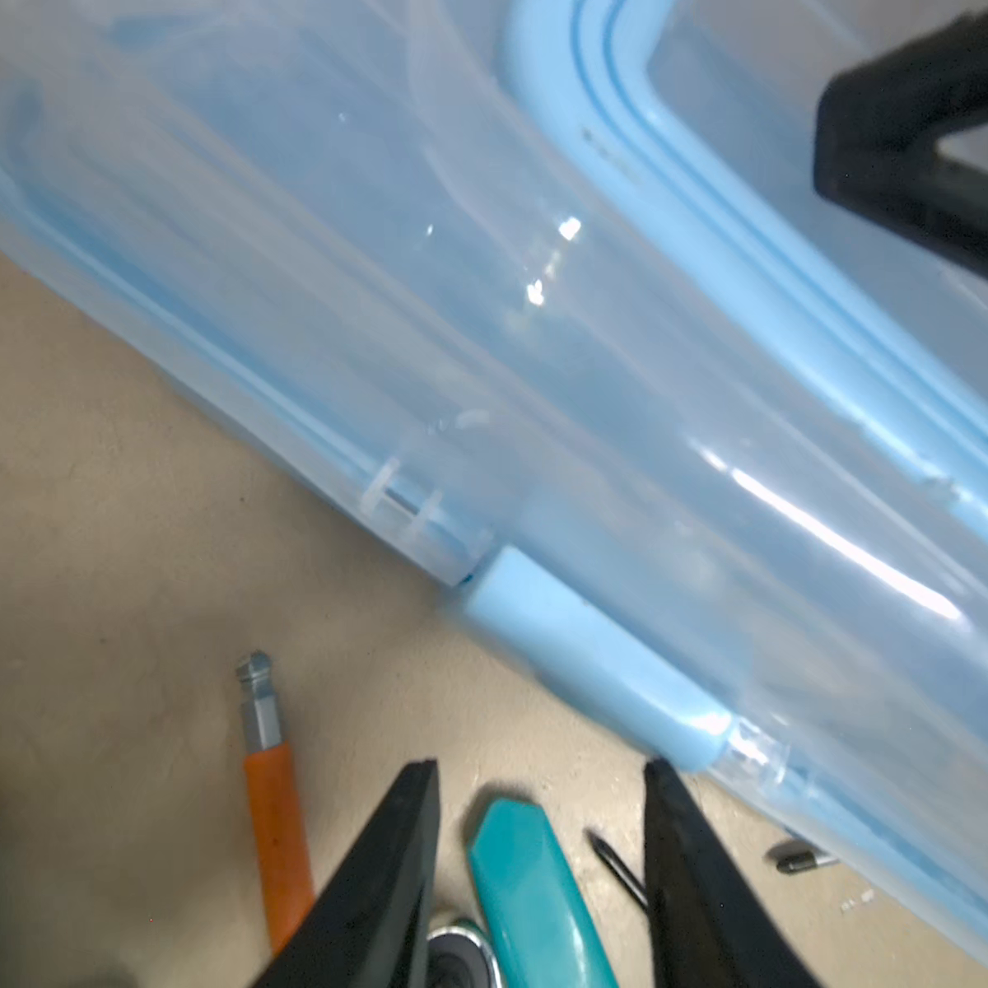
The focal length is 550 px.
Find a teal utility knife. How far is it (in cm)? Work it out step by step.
Pixel: (530, 889)
Endpoints: (485, 919), (578, 884)
Apparent span = sqrt((578 - 485)^2 + (919 - 884)^2) = 99 px
True span: about 2.6 cm
Distance = focal length * true span / apparent span = 550 * 2.6 / 99 = 14.4 cm
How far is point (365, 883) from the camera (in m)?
0.067
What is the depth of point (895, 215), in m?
0.077
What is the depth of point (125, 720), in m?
0.135
